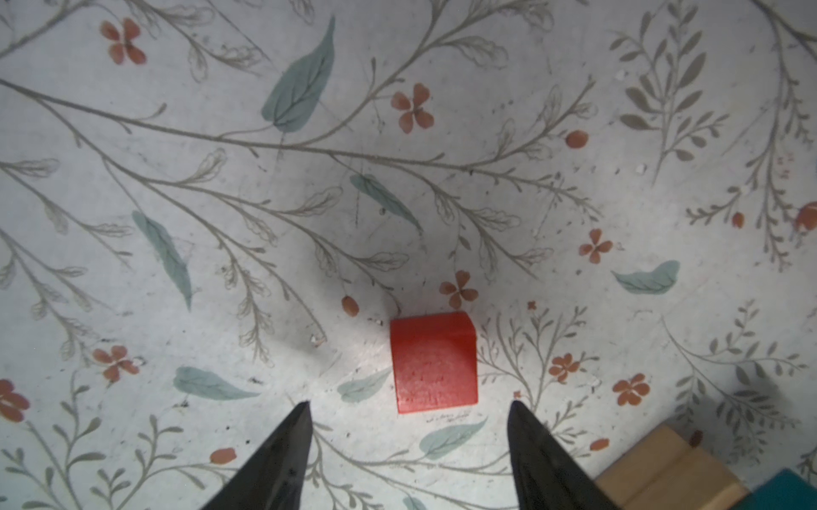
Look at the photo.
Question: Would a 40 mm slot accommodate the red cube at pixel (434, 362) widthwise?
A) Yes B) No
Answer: A

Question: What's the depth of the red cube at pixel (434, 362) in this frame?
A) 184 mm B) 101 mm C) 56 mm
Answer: B

